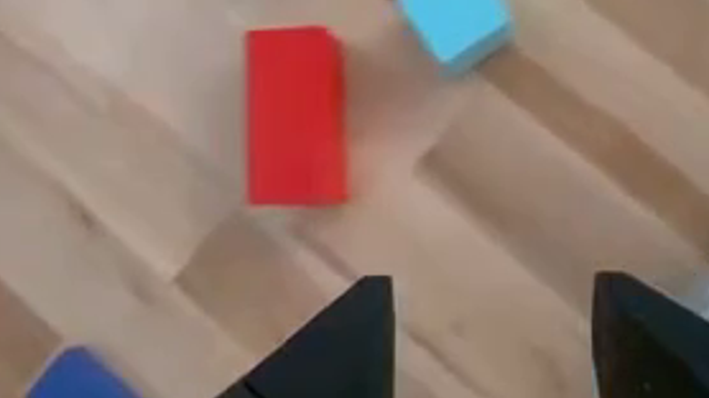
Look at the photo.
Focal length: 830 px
Q: More than 9 inches between the camera and the point at (75,151)?
A: No
B: Yes
A: B
Q: If I'm looking through this camera, how far away is the point at (378,169)?
A: 12.2 inches
B: 25.0 inches
C: 5.9 inches
A: A
Q: Compute the depth of the point at (383,159) in camera coordinates.
A: 8.1 inches
B: 5.3 inches
C: 12.2 inches
D: 3.5 inches
A: C
Q: Where along the depth axis is the point at (274,340), counting from the camera?
A: 12.4 inches
B: 54.7 inches
C: 5.9 inches
D: 26.0 inches
A: A
Q: How far does the camera sit from the point at (52,340)?
A: 21.8 inches
B: 4.7 inches
C: 7.8 inches
D: 13.0 inches
A: D
